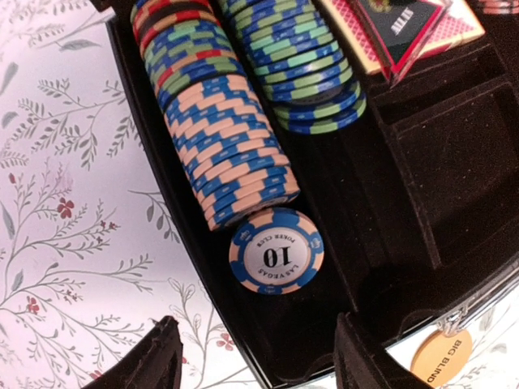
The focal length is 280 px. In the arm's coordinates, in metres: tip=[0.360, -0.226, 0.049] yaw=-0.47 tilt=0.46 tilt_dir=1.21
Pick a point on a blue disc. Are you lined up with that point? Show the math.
Blue disc: at (276, 251)
Where the gripper would land: (261, 307)
Error right in the picture ≈ 0.006 m
Error up in the picture ≈ 0.028 m
Picture right, in the arm's axes = (cos(yaw), sin(yaw)) = (cos(-0.47), sin(-0.47)) = (0.892, -0.453)
Picture up, in the arm's axes = (-sin(yaw), cos(yaw)) = (0.453, 0.892)
Move = error right × picture right + error up × picture up = 0.006 × (0.892, -0.453) + 0.028 × (0.453, 0.892) = (0.018, 0.022) m
Goal = tip + move = (0.360, -0.226) + (0.018, 0.022) = (0.378, -0.204) m
Length of the move = √(0.018² + 0.022²) = 0.028 m
Lined up (within 0.02 m)? 0.028 ≥ 0.02, so no
